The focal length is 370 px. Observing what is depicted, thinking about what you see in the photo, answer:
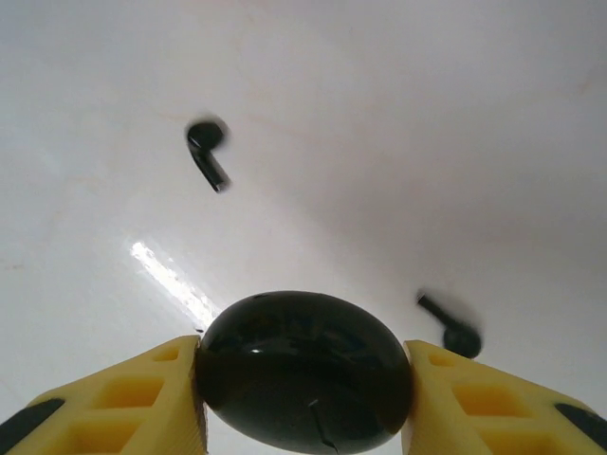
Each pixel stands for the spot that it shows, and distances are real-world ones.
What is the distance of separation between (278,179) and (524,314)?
123 millimetres

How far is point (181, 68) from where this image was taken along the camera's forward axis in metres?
0.174

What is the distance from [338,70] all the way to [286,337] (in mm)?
130

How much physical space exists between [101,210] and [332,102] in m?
0.124

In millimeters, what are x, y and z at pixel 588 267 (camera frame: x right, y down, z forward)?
(121, 17, 156)

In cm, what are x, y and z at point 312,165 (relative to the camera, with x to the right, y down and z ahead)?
(0.5, -2.8, 16.8)

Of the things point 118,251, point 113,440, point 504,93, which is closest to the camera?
point 113,440

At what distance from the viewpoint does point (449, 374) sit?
0.072 meters

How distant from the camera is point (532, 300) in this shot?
159mm

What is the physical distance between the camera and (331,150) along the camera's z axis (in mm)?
167

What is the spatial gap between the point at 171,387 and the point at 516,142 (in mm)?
159

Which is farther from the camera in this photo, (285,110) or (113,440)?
(285,110)

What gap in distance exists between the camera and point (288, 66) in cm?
16.7

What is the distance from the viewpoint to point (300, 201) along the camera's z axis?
0.170 metres

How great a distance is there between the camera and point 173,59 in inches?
6.85

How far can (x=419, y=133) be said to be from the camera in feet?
0.530

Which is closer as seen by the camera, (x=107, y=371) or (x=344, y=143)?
(x=107, y=371)

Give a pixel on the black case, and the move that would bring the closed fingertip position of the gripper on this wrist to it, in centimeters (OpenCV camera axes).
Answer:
(303, 370), offset (-0.1, -0.6, -2.2)
